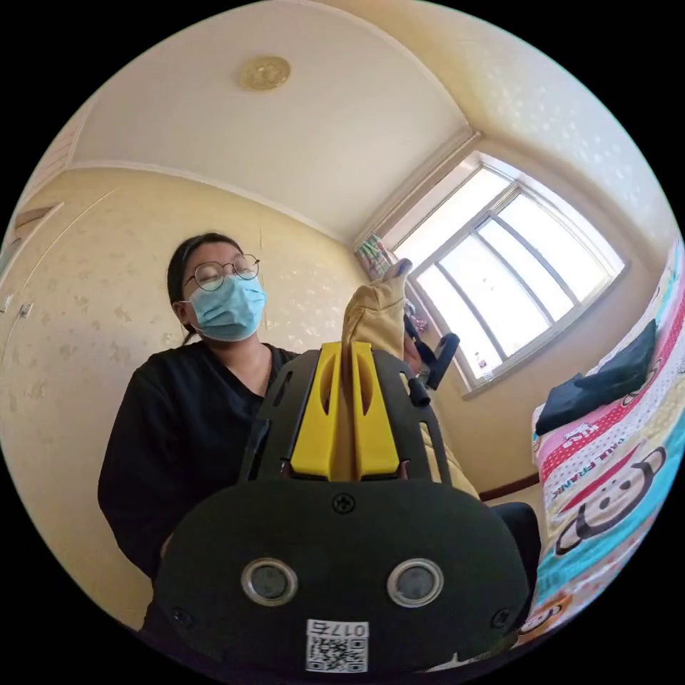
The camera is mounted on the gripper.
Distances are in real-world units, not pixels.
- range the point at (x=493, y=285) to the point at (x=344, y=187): 214 cm
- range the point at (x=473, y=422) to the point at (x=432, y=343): 83 cm
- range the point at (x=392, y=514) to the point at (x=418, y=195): 301 cm
